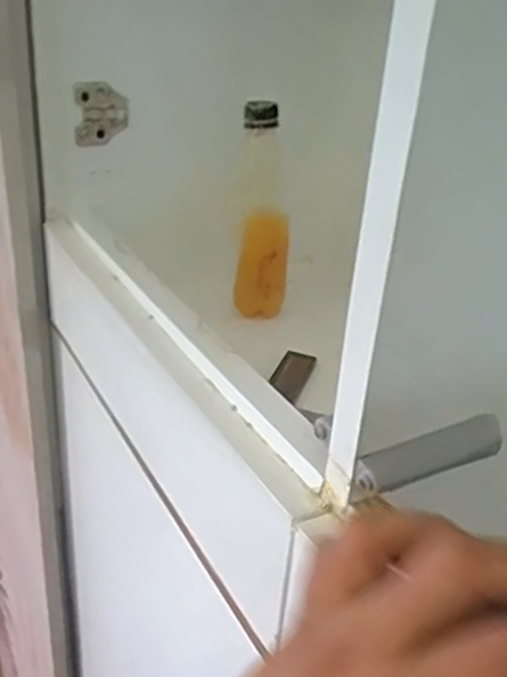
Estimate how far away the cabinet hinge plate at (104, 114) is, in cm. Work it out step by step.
Edges: (101, 81), (101, 145)
Actual size: about 5.8 cm
Apparent size = 145 - 81 = 64 px
Focal length: about 720 px
Depth = focal length * actual size / apparent size = 720 * 5.8 / 64 = 65.2 cm
